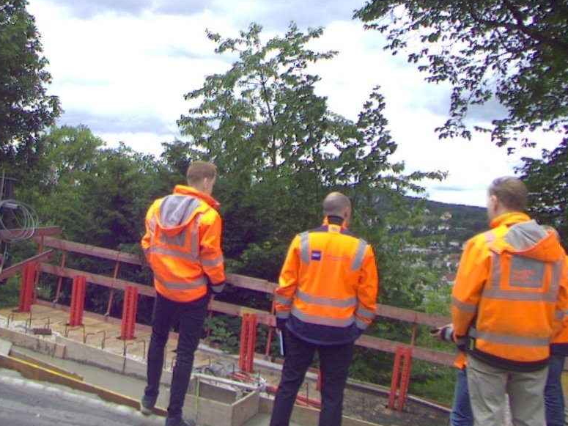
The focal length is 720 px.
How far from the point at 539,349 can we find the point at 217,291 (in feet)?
6.28

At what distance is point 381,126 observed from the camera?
11.6 metres

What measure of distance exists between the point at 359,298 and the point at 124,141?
31.4 m

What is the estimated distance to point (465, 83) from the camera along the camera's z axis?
12.3 metres

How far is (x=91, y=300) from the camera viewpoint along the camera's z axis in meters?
13.9

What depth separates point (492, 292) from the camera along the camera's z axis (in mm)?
4422

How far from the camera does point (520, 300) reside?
4.39m

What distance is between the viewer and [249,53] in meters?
14.7

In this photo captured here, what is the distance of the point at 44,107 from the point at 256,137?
501cm

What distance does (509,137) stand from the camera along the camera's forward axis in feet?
44.1

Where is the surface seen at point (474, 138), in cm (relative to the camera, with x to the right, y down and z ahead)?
(292, -115, 1241)

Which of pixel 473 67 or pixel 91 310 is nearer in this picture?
pixel 473 67

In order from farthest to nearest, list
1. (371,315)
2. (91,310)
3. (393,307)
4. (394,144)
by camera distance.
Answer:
(91,310), (394,144), (393,307), (371,315)

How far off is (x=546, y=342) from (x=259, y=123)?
41.9ft

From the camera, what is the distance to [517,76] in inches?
497

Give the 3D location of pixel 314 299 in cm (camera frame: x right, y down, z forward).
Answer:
(17, 52, 466)

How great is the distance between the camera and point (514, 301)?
438 centimetres

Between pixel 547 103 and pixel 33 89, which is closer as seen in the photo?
pixel 547 103

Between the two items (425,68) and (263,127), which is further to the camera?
(263,127)

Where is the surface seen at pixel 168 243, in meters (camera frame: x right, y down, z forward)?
(-0.78, 0.20, 4.85)

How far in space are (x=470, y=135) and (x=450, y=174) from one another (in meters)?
2.67

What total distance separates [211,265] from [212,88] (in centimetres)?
1005

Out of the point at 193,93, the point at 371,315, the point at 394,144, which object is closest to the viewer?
the point at 371,315
